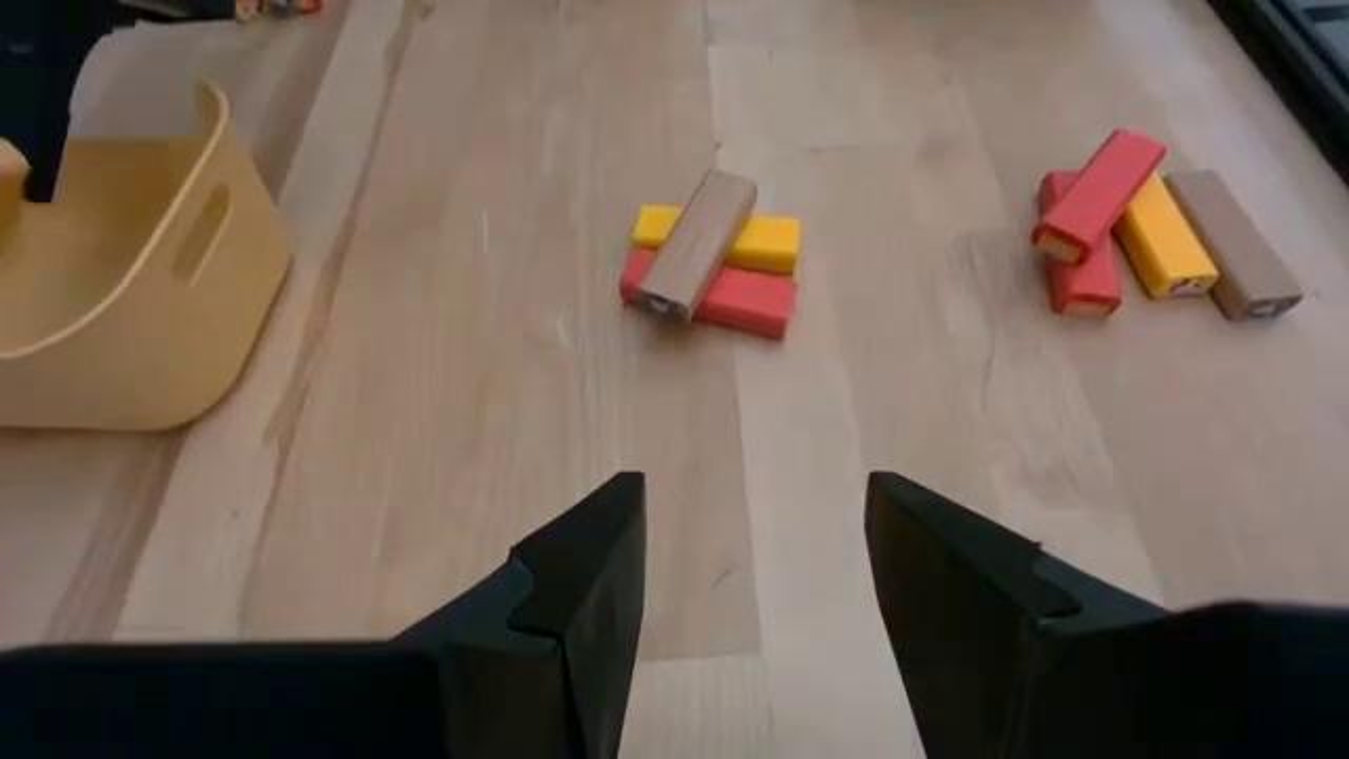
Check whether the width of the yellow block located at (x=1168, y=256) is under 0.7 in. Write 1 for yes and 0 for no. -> 0
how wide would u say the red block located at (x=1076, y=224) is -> Around 1.0 in
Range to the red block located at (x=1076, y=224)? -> Around 11.2 in
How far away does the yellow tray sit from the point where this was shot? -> Around 9.1 in
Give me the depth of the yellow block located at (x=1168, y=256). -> Around 11.4 in
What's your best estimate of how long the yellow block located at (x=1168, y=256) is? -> Around 1.9 in
